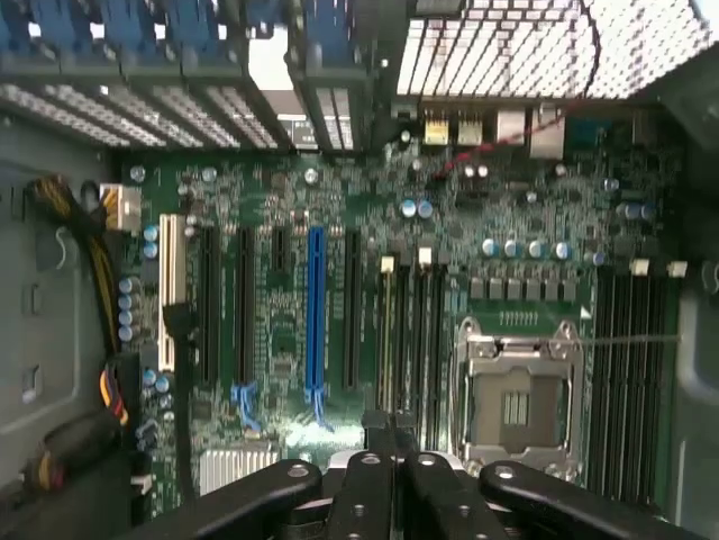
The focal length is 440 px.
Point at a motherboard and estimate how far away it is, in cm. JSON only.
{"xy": [393, 281], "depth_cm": 25.1}
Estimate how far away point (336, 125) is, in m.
0.20
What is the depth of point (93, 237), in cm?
22.9
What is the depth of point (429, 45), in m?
0.16
